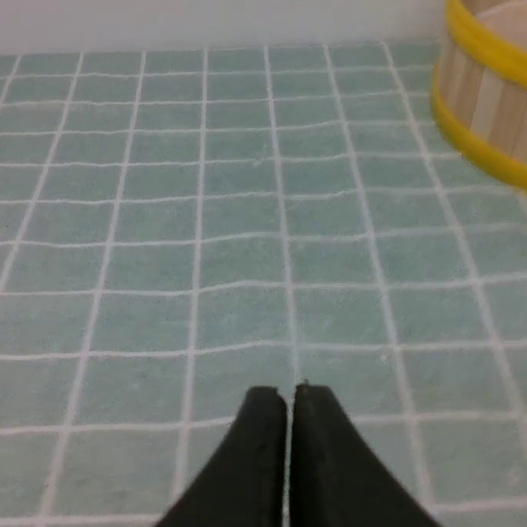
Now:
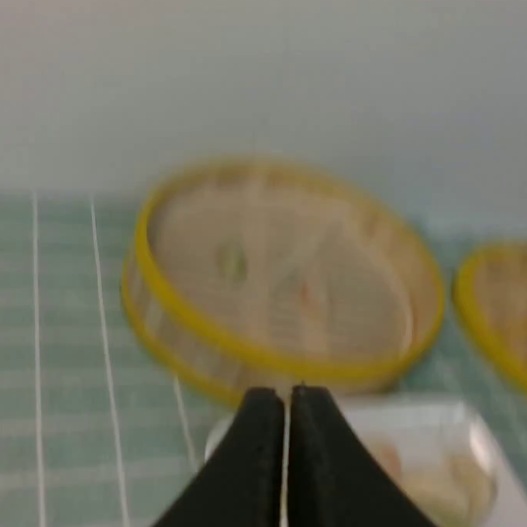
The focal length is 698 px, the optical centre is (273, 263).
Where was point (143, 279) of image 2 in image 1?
[465, 50]
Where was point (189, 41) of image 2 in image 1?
out of view
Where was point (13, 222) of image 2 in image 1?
[303, 73]
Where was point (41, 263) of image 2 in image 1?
[339, 97]
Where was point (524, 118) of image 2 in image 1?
out of view
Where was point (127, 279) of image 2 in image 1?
[439, 81]
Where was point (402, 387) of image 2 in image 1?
out of view
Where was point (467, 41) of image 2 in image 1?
out of view
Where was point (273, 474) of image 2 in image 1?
on the gripper
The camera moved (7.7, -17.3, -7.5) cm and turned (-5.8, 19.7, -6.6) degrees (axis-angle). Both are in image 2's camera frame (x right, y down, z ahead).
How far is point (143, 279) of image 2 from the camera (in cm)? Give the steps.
In image 1: (465, 50)
Lens distortion: small
Without the rotation = (465, 50) rotated by (5.8, -19.7, 6.6) degrees = (250, -10)
Parallax in y = -10 − 279 = -289 px
Pixels from centre = -10 − 263 = -273 px
Depth = (focal length × move down − pixels from centre × move ahead) ÷ parallax = (698 × (-17.3) − (-273) × (-7.5)) ÷ (-289) = (-12075.4 − 2047.5) ÷ (-289) = -14122.9 ÷ (-289) = 48.9 cm
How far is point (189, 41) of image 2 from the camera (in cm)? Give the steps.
In image 1: out of view, so can't triangulate
Estimated depth ≈ 52.6 cm
